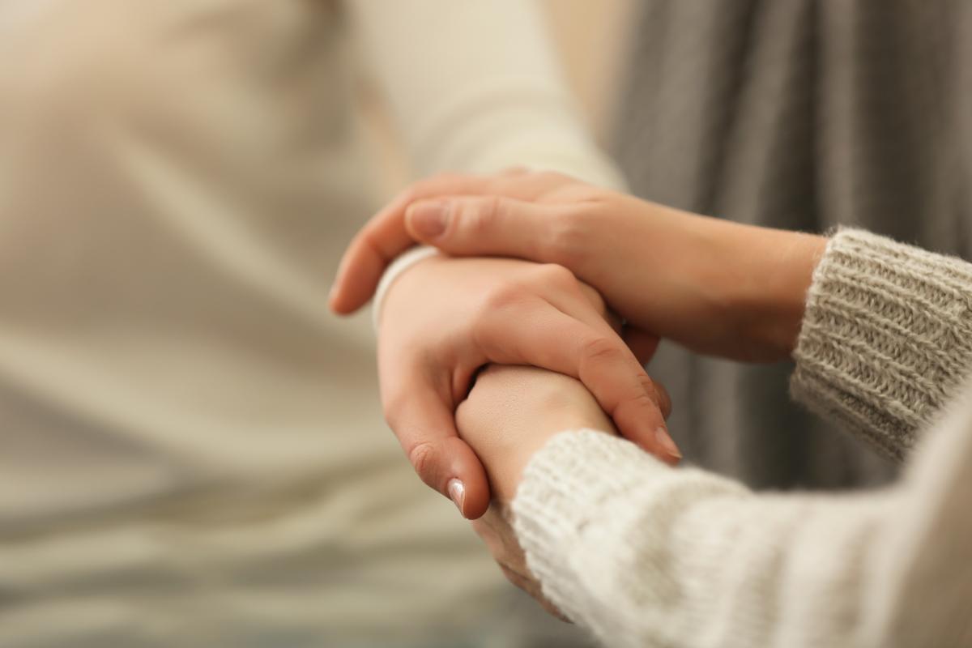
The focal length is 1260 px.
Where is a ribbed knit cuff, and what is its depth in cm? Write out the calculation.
Location: (573, 503)
Opposite edges: (543, 593), (603, 433)
Size in pixels = √((603 - 543)² + (593 - 433)²) = 171 px
True size ≈ 7.2 cm
Distance from the camera = focal length × true size / size in pixels = 1260 × 7.2 / 171 = 53.1 cm
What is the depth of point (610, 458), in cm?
53.6
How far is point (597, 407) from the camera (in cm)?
59.5
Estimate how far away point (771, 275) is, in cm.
64.8
